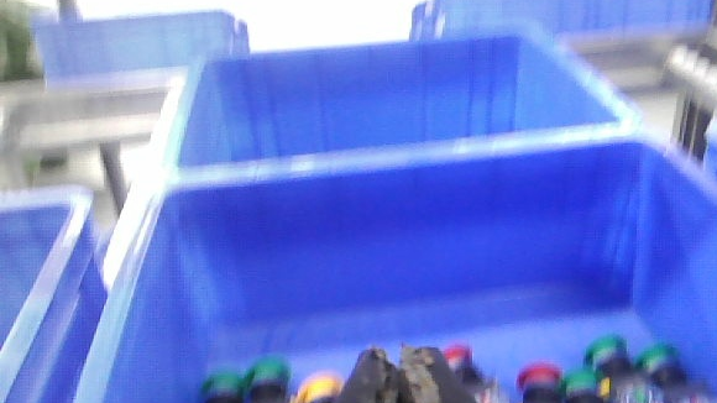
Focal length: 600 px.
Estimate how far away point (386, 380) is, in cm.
10.3
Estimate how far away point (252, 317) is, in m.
0.57
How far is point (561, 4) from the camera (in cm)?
152.0
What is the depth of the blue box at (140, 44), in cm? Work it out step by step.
True size ≈ 11.3 cm
Opposite edges: (139, 17), (141, 68)
Size in the image = √((141 - 139)² + (68 - 17)²) = 51 px
Distance from the camera = focal length × true size / size in the image = 600 × 11.3 / 51 = 132.9 cm
